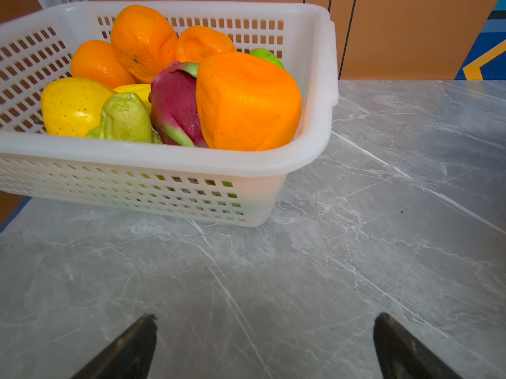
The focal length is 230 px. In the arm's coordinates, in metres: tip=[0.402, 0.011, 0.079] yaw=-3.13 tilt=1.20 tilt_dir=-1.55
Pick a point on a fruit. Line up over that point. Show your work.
Fruit: at (247, 101)
Going straight down, the gripper lands at: (265, 359)
Gap right in the picture ~ -0.007 m
Gap up in the picture ~ 0.099 m
Picture right, in the arm's axes = (cos(yaw), sin(yaw)) = (cos(-3.13), sin(-3.13)) = (-1.000, -0.012)
Picture up, in the arm's axes = (-sin(yaw), cos(yaw)) = (0.012, -1.000)
Move = gap right * picture right + gap up * picture up = -0.007 * (-1.000, -0.012) + 0.099 * (0.012, -1.000) = (0.008, -0.099) m
Goal = tip + move = (0.402, 0.011) + (0.008, -0.099) = (0.410, -0.088) m
Length of the move = sqrt(0.008**2 + (-0.099)**2) = 0.099 m
Already lined up (within 0.02 m)? 0.099 >= 0.02, so no
